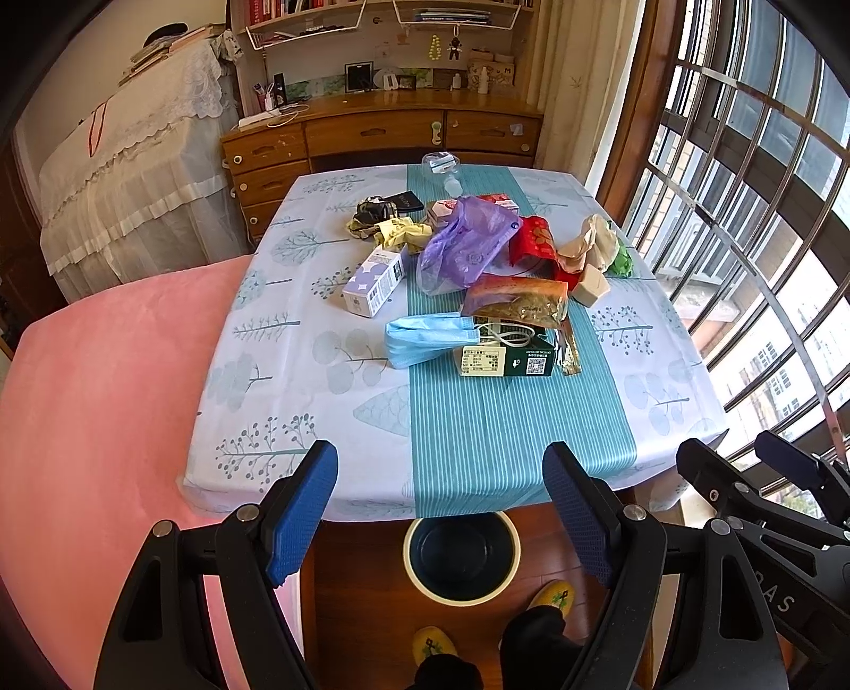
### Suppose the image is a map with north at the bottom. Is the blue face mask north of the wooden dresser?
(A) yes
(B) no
(A)

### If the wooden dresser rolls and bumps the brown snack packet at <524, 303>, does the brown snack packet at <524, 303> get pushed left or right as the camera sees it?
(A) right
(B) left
(A)

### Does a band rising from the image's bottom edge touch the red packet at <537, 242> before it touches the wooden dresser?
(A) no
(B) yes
(B)

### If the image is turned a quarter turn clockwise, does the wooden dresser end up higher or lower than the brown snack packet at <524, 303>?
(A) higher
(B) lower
(A)

